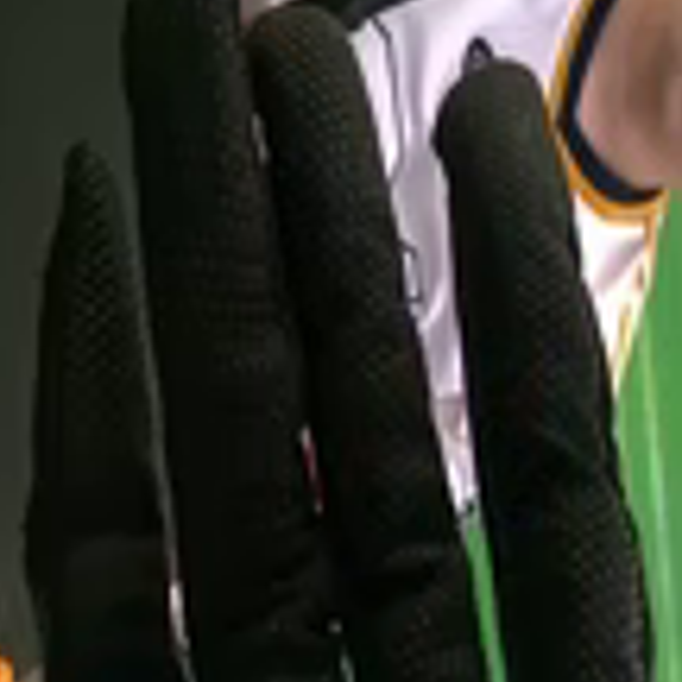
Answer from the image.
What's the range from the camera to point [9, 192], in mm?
Relative to the camera, point [9, 192] sits at a depth of 244 mm.

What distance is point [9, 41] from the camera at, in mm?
Seen from the camera, point [9, 41] lies at a depth of 251 mm.

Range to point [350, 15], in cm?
The camera sees point [350, 15] at a depth of 54.6 cm.

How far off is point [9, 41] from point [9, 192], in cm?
Point [9, 41] lies at a distance from point [9, 192] of about 3.1 cm.

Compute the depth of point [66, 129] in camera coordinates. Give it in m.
In camera coordinates, point [66, 129] has a depth of 0.279 m.

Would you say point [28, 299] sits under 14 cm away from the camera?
no

